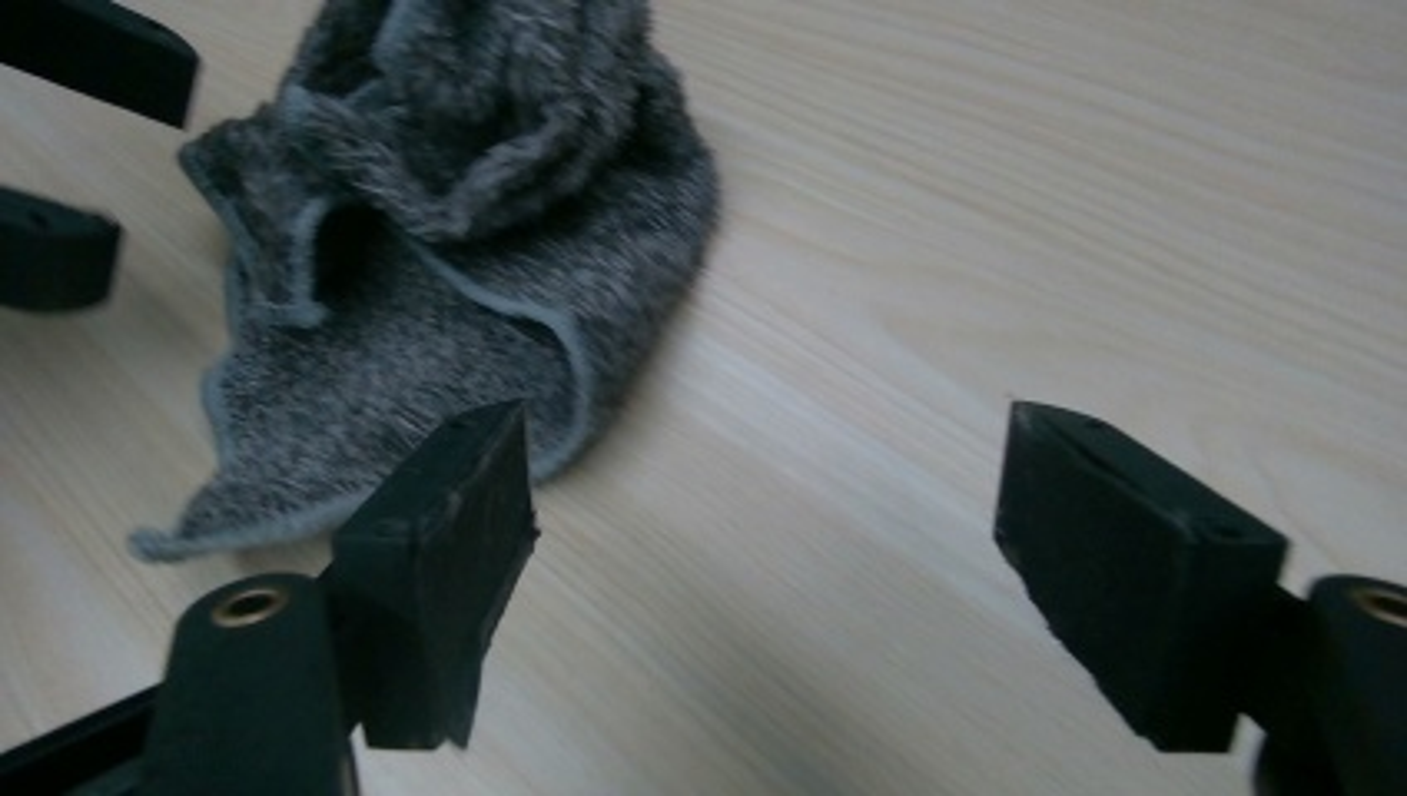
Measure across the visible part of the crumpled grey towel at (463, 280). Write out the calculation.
Real size ≈ 13.5 cm
Edge pixels: (227, 280), (695, 280)
Apparent size = 695 - 227 = 468 px
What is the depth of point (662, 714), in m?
0.142
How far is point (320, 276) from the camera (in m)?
0.185
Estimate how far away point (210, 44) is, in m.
0.284
